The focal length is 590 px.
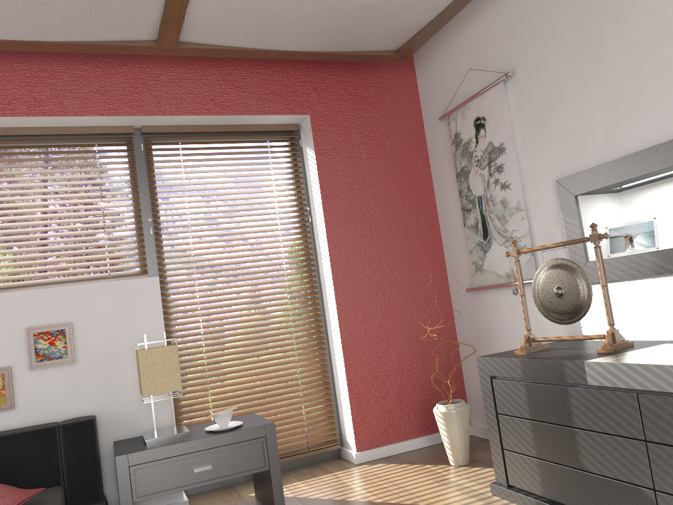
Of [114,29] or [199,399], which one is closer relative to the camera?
[114,29]

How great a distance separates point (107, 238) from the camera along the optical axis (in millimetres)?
3268

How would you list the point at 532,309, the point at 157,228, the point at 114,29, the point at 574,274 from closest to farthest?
the point at 574,274
the point at 114,29
the point at 532,309
the point at 157,228

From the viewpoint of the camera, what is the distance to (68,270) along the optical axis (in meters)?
3.20

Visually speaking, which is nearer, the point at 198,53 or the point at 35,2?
the point at 35,2

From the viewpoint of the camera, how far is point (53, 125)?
3217 mm

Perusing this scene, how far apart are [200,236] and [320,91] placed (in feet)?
3.81

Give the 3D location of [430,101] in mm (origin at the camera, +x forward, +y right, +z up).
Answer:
(3828, 611, 978)

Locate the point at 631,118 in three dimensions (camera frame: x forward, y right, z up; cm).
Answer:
(245, 122, 55)

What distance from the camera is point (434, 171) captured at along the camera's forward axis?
152 inches

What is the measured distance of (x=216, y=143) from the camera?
3567mm

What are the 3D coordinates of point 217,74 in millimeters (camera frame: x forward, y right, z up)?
(3455, -695, 1038)

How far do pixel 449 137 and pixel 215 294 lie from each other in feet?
5.63

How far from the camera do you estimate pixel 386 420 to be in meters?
3.55

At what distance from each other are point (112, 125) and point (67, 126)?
0.77ft

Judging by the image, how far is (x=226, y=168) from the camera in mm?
3643

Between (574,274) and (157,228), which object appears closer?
(574,274)

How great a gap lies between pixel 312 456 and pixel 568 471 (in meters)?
1.75

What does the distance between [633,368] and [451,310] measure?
6.39 feet

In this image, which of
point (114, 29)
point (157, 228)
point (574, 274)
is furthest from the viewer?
point (157, 228)

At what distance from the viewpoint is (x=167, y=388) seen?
2740mm

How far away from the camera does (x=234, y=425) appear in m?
2.80

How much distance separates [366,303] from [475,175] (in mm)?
994
